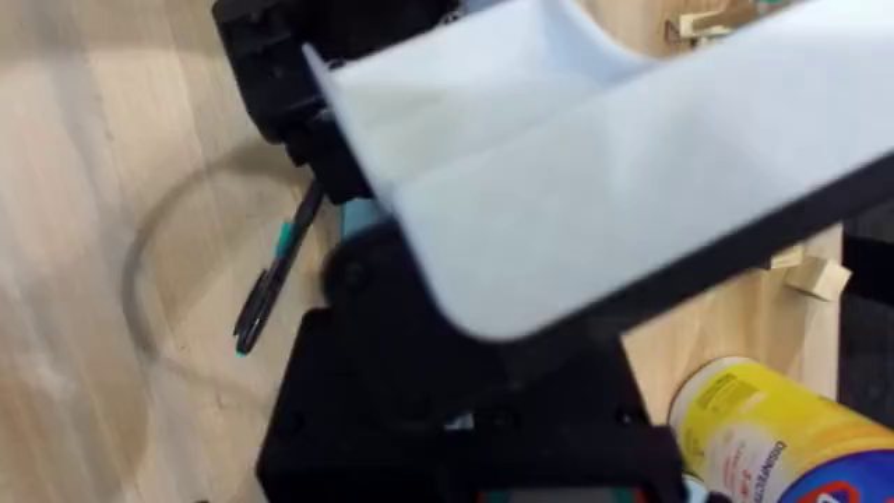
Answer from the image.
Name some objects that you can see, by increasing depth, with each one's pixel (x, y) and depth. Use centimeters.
1. black pen: [253, 316]; 32.9 cm
2. small wooden block: [686, 30]; 35.9 cm
3. small wooden block: [792, 256]; 40.6 cm
4. small wooden block: [826, 280]; 41.9 cm

